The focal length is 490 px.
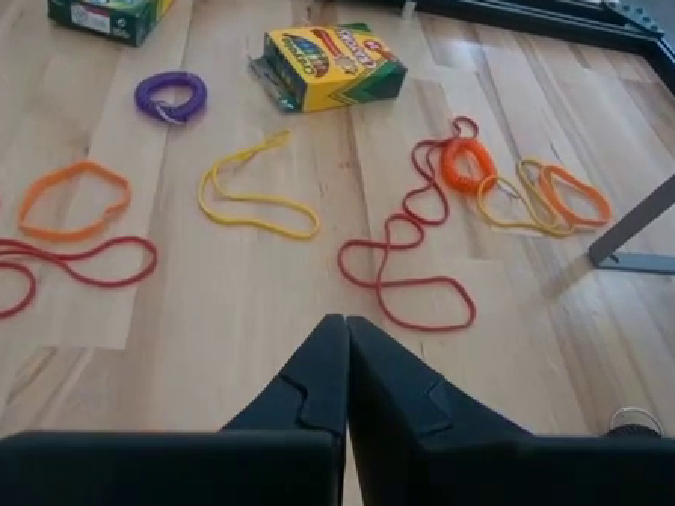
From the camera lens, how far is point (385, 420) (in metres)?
0.07

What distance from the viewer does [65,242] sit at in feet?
0.86

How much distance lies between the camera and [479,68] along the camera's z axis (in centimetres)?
49.4

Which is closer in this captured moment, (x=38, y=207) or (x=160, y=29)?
(x=38, y=207)

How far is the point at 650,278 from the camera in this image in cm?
37.0

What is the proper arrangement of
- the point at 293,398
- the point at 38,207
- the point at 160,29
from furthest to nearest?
the point at 160,29
the point at 38,207
the point at 293,398

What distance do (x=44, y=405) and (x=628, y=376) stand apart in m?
0.33

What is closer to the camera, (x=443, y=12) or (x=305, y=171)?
(x=305, y=171)

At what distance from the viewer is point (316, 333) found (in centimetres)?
9.3

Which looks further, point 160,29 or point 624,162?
point 624,162

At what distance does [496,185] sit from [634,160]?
0.17 meters

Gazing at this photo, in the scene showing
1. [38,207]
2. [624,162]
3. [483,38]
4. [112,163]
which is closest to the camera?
[38,207]

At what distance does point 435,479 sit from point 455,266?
28.1 centimetres

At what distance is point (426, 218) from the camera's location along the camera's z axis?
347 millimetres

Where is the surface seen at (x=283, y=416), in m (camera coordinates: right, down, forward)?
(-0.007, 0.021, 0.062)

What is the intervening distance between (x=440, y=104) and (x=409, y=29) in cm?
12.1

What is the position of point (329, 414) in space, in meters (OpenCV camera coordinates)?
(-0.001, 0.021, 0.063)

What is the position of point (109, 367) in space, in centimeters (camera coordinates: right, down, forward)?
(-11.1, 5.6, 22.9)

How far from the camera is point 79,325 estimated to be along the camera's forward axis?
0.777ft

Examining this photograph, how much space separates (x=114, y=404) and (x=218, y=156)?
0.581 ft

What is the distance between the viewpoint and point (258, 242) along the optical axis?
11.67 inches

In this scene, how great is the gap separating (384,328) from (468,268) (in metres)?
0.08

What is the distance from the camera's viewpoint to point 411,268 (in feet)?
1.04
